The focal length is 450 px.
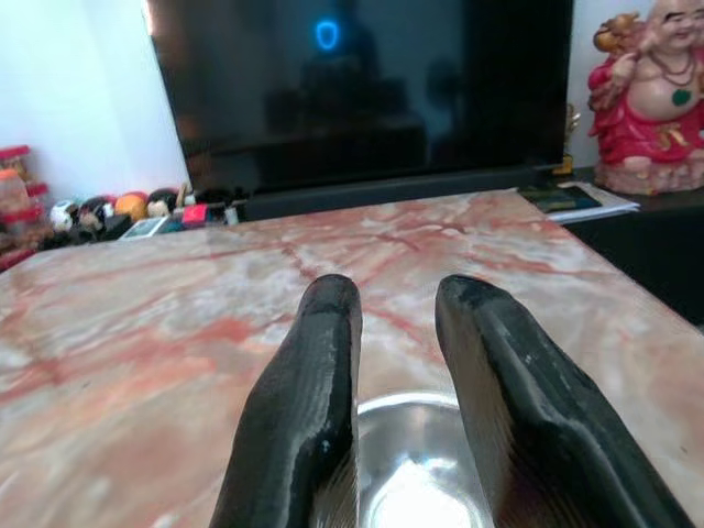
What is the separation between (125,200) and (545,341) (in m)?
1.561

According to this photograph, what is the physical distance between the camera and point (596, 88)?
1.128m

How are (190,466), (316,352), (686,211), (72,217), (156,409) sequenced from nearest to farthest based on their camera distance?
(316,352)
(190,466)
(156,409)
(686,211)
(72,217)

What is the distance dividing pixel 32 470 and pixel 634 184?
1.314 meters

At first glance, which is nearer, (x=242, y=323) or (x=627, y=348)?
(x=627, y=348)

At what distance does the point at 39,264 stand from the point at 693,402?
923 mm

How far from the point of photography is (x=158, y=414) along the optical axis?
1.184 feet

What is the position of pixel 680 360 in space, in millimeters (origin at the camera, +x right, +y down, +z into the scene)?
(253, 79, 335)

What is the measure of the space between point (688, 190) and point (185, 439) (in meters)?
1.298

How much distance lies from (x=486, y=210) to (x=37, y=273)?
0.745 metres

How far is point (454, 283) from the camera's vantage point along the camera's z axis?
0.322 feet

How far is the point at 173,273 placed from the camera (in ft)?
2.103

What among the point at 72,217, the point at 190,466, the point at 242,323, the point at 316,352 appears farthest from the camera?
the point at 72,217

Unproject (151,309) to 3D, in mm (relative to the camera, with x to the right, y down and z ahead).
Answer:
(-243, 64, 538)

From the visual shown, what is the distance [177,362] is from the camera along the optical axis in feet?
1.399

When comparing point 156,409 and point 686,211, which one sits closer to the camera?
point 156,409

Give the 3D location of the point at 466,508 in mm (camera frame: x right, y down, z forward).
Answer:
(63, 136, 237)

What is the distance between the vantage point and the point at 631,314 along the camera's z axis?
0.398 metres

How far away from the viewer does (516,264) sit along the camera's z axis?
1.698 feet

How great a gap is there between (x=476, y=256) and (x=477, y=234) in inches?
2.86

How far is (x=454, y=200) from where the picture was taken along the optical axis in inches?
30.53

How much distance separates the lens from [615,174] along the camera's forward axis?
1172 millimetres

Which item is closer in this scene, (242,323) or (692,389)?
(692,389)
